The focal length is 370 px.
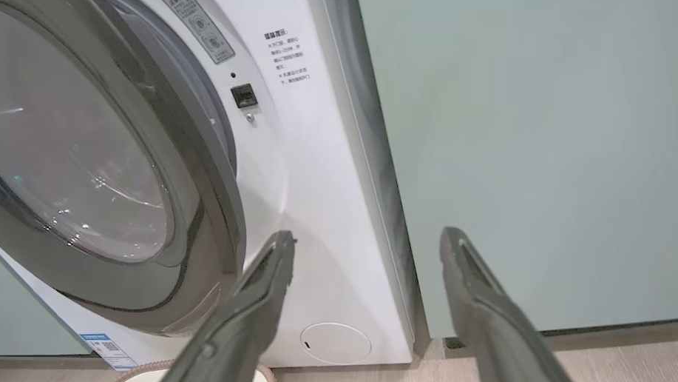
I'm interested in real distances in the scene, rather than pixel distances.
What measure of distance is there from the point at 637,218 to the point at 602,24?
0.225 m

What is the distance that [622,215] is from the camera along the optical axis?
37.4 cm

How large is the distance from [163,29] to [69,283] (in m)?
0.387

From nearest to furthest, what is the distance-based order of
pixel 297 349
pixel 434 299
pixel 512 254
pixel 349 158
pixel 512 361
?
pixel 512 361 < pixel 349 158 < pixel 512 254 < pixel 434 299 < pixel 297 349

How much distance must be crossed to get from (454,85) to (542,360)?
302 millimetres

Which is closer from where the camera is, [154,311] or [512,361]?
[512,361]

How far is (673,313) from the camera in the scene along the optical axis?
1.454ft

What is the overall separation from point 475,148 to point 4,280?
0.774 meters

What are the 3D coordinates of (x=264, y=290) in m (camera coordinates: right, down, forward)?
(-0.017, 0.023, 0.083)

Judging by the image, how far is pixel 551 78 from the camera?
0.310 m

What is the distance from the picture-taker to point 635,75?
29.7 cm

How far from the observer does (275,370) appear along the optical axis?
0.660 m

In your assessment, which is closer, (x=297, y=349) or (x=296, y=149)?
(x=296, y=149)

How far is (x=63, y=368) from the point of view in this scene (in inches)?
33.75

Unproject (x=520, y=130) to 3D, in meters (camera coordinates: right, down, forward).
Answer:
(0.178, -0.058, 0.340)

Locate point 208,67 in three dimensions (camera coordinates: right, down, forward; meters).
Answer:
(-0.130, -0.122, 0.364)

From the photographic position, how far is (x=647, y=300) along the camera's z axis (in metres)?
0.437

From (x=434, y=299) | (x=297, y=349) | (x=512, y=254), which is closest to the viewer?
(x=512, y=254)

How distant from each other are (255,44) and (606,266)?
46.9cm

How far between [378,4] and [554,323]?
1.543 feet

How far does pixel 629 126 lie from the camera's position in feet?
1.055

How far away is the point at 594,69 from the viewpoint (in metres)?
0.300
